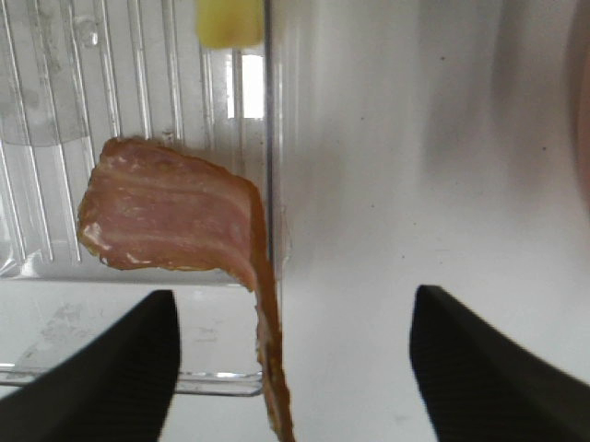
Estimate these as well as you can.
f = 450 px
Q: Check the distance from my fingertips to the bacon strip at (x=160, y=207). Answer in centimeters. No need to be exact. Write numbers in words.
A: seven centimetres
